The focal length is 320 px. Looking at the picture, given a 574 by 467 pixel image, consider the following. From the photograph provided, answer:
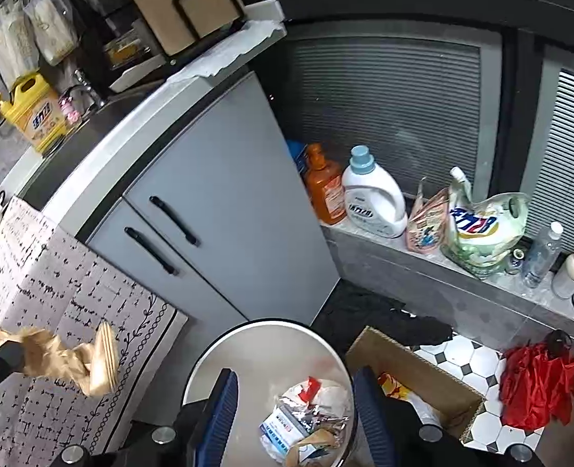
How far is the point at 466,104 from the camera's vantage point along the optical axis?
51.0 cm

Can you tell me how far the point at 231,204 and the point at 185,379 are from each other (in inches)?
15.10

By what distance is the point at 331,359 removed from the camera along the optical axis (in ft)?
1.23

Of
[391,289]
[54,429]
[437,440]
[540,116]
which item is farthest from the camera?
[391,289]

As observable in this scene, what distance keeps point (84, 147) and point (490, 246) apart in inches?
35.30

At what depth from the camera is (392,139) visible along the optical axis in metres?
0.70

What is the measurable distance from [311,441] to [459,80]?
701 millimetres

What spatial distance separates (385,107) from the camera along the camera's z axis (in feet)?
2.10

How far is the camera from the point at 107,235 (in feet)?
1.38

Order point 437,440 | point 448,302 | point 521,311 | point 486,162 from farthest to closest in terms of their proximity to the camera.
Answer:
point 448,302, point 521,311, point 486,162, point 437,440

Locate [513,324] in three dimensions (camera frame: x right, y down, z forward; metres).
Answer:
(0.625, 0.222, 0.693)

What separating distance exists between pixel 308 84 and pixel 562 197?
24.25 inches

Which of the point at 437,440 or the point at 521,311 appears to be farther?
the point at 521,311

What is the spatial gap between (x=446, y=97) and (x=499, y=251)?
33.5 cm

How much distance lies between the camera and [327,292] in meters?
1.06

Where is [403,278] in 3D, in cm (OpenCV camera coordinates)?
(34.2, 12.4, 89.4)

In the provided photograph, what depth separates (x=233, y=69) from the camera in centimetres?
49.8

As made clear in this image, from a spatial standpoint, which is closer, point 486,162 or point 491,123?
point 491,123

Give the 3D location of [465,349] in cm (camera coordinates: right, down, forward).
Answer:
(59.7, 36.2, 89.6)

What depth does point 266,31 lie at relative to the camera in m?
0.52

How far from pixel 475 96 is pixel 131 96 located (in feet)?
2.24

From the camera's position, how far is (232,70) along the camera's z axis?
0.50 meters

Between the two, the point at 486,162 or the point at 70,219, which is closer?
the point at 70,219
